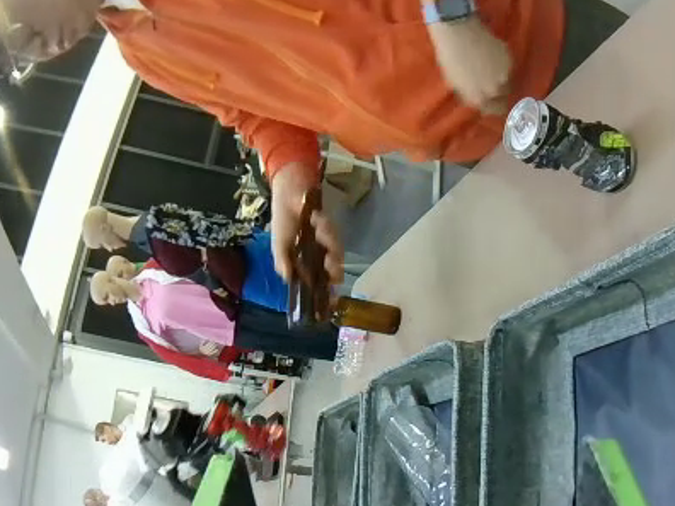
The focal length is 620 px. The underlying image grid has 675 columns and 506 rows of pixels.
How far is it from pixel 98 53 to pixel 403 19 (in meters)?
6.234

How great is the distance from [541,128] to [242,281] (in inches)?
84.60

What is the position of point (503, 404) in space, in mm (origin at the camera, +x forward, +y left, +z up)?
(554, -156, -143)

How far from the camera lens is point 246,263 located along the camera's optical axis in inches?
99.59

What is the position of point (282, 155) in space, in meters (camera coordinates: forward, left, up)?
(0.943, 0.086, 0.150)

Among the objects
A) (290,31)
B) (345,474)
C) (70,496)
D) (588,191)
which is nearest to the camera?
(588,191)

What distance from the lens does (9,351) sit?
4292mm

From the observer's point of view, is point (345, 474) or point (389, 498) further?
point (345, 474)

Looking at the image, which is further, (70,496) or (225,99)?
(70,496)

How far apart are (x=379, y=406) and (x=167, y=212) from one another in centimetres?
173.5

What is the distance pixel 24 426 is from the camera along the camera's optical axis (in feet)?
15.949

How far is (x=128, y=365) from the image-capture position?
239.56 inches

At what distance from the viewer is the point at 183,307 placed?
2.955 m

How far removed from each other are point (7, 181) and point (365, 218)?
3.650 metres

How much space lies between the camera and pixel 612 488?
0.350 feet

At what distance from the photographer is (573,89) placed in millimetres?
680

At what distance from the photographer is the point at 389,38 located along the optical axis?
769 millimetres

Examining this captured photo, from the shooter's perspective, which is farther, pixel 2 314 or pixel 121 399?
pixel 121 399

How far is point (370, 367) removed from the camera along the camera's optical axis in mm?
1184

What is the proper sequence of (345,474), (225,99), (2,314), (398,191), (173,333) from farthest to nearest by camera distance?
(2,314) → (398,191) → (173,333) → (345,474) → (225,99)

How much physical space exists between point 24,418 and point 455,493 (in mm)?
5295

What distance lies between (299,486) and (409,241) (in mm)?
1703

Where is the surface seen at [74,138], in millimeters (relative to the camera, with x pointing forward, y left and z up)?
(5861, 2696, 1183)
